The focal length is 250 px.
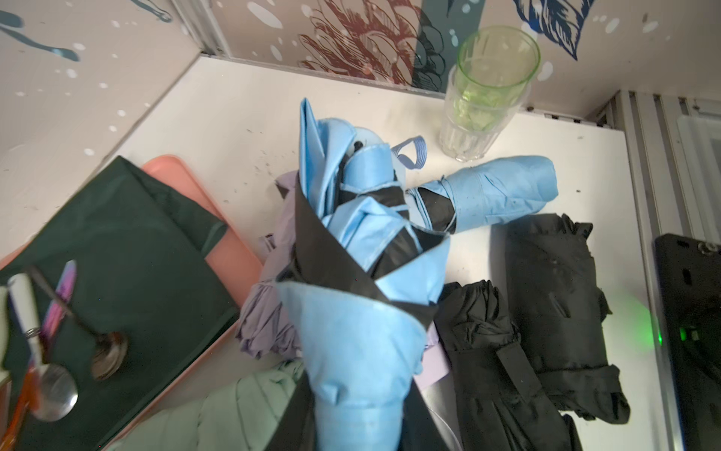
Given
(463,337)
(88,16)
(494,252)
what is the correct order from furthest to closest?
(88,16), (494,252), (463,337)

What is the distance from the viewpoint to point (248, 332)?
0.21 meters

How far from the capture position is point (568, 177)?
0.32 meters

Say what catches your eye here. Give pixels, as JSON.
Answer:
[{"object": "light blue umbrella", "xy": [362, 235]}]

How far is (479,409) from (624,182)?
0.32 meters

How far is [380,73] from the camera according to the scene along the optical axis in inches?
18.39

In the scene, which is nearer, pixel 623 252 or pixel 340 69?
pixel 623 252

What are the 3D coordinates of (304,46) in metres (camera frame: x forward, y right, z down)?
(0.468, -0.095, -0.301)

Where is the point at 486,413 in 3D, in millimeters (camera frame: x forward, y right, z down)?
(180, 93, 129)

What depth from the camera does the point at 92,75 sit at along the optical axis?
39.5 centimetres

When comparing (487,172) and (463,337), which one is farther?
(487,172)

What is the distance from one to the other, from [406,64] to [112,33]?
483 millimetres

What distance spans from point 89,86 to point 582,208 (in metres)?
0.72

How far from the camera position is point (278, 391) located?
0.627 ft

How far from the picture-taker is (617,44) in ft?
1.10

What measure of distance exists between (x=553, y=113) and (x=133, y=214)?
0.65 meters

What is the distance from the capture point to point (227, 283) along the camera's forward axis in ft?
0.94

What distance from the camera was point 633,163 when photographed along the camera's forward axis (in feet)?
1.05
